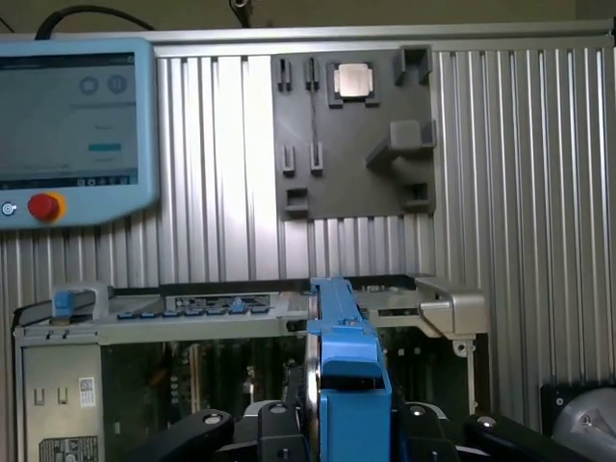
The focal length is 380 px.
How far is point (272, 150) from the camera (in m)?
0.50
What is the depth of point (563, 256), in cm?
50.7
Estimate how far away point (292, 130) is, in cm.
49.0
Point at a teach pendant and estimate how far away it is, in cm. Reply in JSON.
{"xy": [72, 124], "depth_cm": 45.8}
